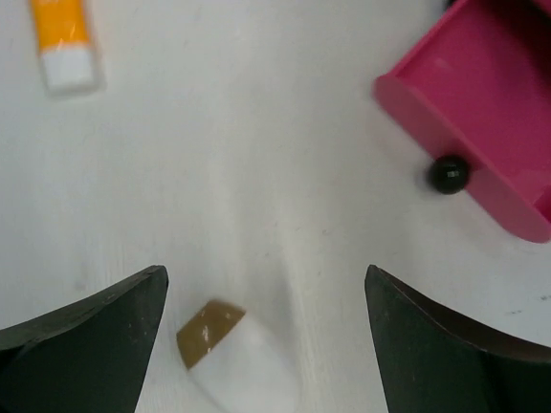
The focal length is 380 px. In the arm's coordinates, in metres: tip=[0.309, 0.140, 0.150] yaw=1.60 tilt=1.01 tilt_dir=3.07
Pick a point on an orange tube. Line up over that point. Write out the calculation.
Orange tube: at (65, 33)
Where the gripper would land: (244, 277)
Gap right in the image ≈ -0.128 m
Gap up in the image ≈ 0.166 m
Image right, in the arm's axes = (cos(yaw), sin(yaw)) = (cos(1.60), sin(1.60)) = (-0.029, 1.000)
Image up, in the arm's axes = (-sin(yaw), cos(yaw)) = (-1.000, -0.029)
Move = gap right · image right + gap up · image up = -0.128 · (-0.029, 1.000) + 0.166 · (-1.000, -0.029) = (-0.162, -0.133) m
New position = tip + move = (0.309, 0.140) + (-0.162, -0.133) = (0.147, 0.007) m
Length of the move = √((-0.162)² + (-0.133)²) = 0.210 m
Lined up to begin with (within 0.02 m)? 0.210 ≥ 0.02, so no
